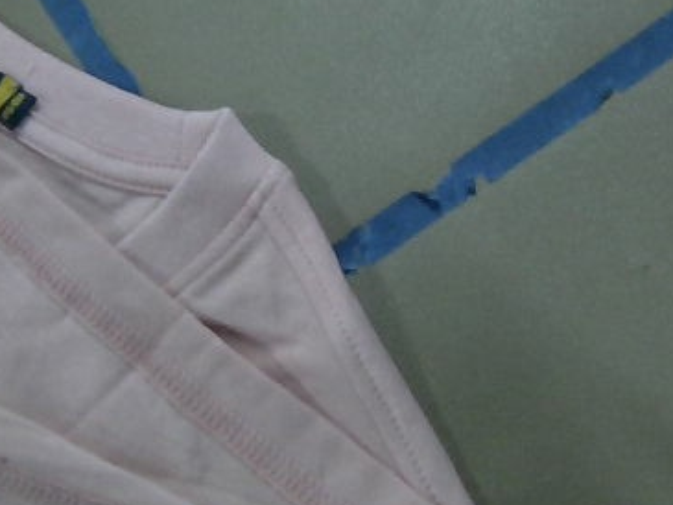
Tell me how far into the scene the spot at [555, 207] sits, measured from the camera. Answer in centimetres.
20.4 cm

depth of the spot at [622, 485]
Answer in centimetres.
19.1 cm

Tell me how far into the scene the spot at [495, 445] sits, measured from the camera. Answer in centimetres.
19.8 cm

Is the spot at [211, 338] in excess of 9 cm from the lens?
yes

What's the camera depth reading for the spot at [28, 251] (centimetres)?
22.6 cm

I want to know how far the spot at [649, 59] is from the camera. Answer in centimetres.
20.6 cm

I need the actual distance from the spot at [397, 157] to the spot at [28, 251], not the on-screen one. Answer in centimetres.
10.0 cm

